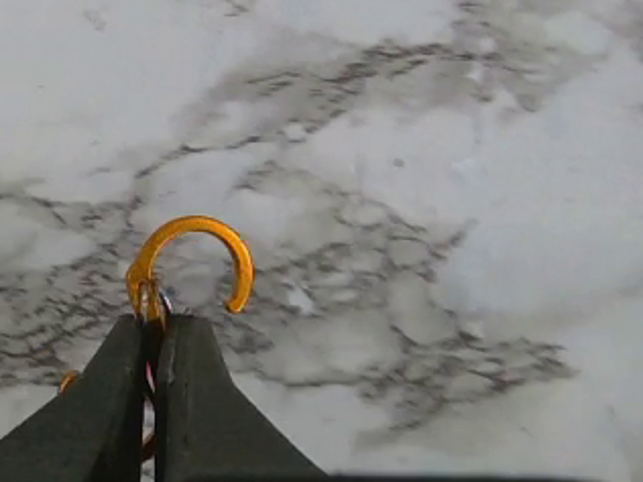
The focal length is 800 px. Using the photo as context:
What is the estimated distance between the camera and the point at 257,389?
0.22 m

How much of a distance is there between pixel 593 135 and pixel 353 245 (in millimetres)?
87

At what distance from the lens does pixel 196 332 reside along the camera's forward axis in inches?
5.08

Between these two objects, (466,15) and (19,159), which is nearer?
(19,159)

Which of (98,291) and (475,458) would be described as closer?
(98,291)

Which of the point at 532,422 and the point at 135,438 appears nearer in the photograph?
the point at 135,438

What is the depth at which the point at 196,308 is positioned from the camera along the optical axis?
21.4 centimetres

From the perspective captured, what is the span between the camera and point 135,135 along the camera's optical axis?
0.21 m

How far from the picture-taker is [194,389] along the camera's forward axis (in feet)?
0.33

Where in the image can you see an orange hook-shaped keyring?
(196, 261)

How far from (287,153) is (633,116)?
0.12 meters

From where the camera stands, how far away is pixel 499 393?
9.80 inches

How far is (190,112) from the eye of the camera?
21.4cm

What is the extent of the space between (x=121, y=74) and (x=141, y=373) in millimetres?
119

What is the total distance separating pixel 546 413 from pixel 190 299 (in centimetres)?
11.7

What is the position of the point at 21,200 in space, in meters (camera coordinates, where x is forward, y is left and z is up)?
(0.197, 0.077, 0.010)

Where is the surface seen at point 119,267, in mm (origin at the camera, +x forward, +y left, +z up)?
(207, 54, -7)

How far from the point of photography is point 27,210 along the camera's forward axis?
0.649 feet
